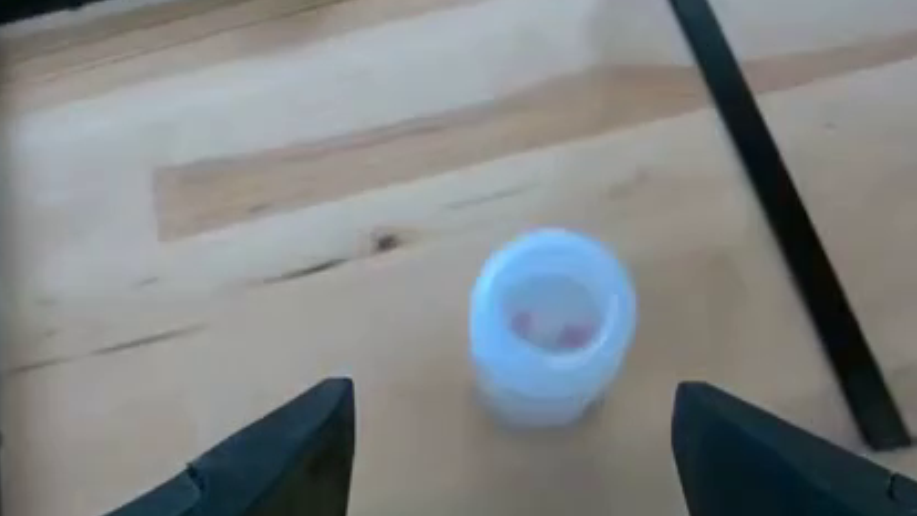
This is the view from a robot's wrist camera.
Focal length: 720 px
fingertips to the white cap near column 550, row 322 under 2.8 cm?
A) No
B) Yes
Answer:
A
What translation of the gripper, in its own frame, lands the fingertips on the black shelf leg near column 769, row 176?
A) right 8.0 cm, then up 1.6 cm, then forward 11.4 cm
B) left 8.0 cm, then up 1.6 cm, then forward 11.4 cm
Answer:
A
